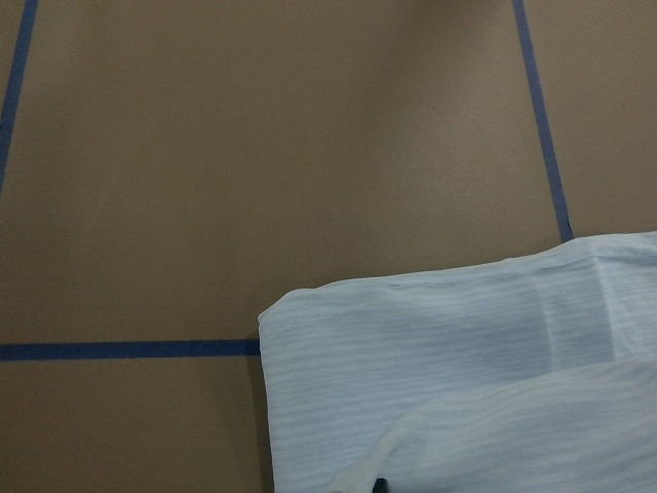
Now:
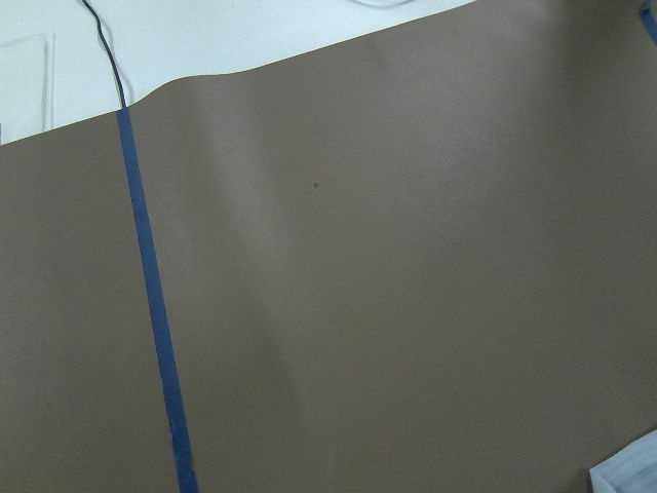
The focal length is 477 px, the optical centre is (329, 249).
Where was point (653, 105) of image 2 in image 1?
[484, 22]
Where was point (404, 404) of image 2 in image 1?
[188, 159]
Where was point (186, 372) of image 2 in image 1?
[30, 87]
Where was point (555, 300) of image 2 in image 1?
[335, 128]
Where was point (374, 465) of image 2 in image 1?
[146, 190]
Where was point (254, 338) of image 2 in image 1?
[93, 81]
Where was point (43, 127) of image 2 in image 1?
out of view
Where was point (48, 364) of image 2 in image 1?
out of view
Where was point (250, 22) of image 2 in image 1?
out of view
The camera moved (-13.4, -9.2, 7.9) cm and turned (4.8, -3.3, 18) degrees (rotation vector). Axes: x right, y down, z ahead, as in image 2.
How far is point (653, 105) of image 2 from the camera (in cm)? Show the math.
Same point in image 1: (484, 22)
Lens distortion: small
Without the rotation = (484, 22) rotated by (-4.8, 3.3, -18) degrees = (437, 26)
Parallax in x = 437 - 653 = -216 px
Pixels from centre = 437 - 329 = 108 px
Depth = (focal length · move right - pixels from centre · move ahead) / parallax = (477 · (-13.4) - 108 · 7.9) / (-216) = (-6391.8 - 853.2) / (-216) = -7245 / (-216) = 33.5 cm
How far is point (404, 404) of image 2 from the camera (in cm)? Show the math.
Same point in image 1: (188, 159)
Lens distortion: small
Without the rotation = (188, 159) rotated by (-4.8, 3.3, -18) degrees = (204, 243)
Parallax in x = 204 - 404 = -200 px
Pixels from centre = 204 - 329 = -125 px
Depth = (focal length · move right - pixels from centre · move ahead) / parallax = (477 · (-13.4) - (-125) · 7.9) / (-200) = (-6391.8 - (-987.5)) / (-200) = -5404.3 / (-200) = 27.0 cm
